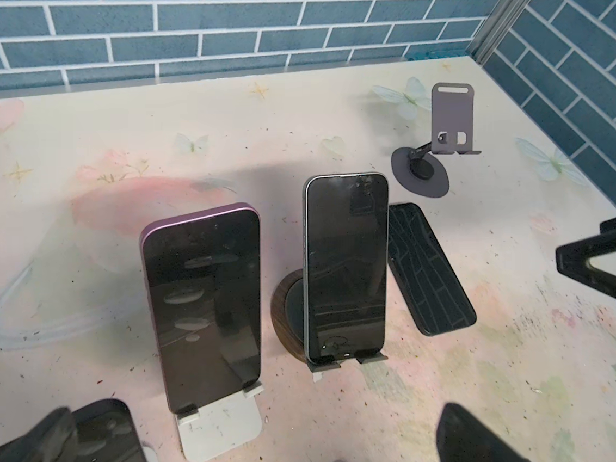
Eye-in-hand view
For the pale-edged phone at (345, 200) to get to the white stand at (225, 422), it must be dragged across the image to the left.
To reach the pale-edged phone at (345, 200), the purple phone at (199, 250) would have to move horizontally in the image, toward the right.
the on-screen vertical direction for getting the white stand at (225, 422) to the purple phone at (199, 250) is up
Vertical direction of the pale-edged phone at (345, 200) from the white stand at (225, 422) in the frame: up
